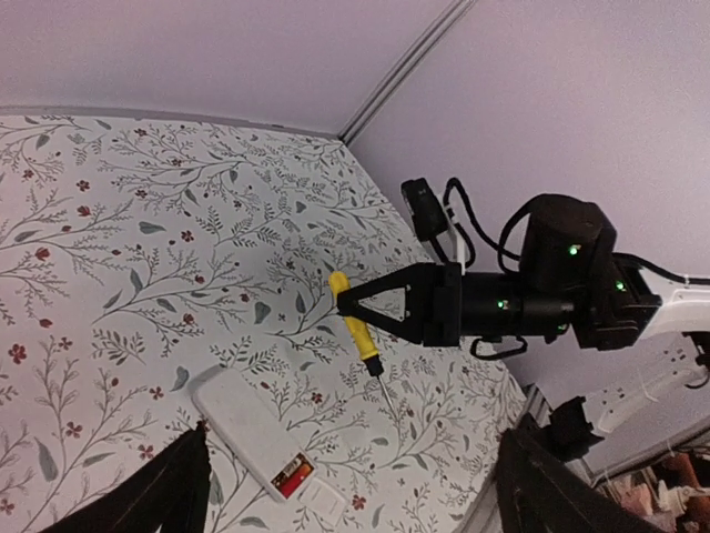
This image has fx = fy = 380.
Q: depth of the point at [511, 405]
Report lengths in millimeters. Answer in a sentence.
A: In camera coordinates, the point at [511, 405] has a depth of 628mm.
Q: farther from camera: the point at [673, 318] or the point at [82, 472]? Answer in a sentence.
A: Comparing the point at [82, 472] and the point at [673, 318], the more distant object is the point at [673, 318].
Q: Next: depth of the point at [253, 89] minus depth of the point at [140, 174]. Report lengths in millimeters. Answer in a sentence.
A: The extra depth of the point at [253, 89] over the point at [140, 174] is 194mm.
Q: please estimate depth for the point at [148, 350]
Report lengths in millimeters. Answer in a sentence.
A: From where the picture was taken, the point at [148, 350] is about 307mm away.
Q: What's the distance to the point at [546, 483] from the camera position? Report lengths in millimeters. Answer in a sentence.
A: Seen from the camera, the point at [546, 483] lies at a depth of 65mm.
Q: Calculate the distance from the point at [546, 483] to the point at [673, 318]. Report lengths in millimeters. Tell me briefly.
A: Straight-line distance, the point at [546, 483] to the point at [673, 318]: 342mm.
Q: How much distance lies between the point at [82, 472] and the point at [148, 350], point to point? Report lengths in millimeters. Answer in a sentence.
A: distance from the point at [82, 472] to the point at [148, 350] is roughly 129mm
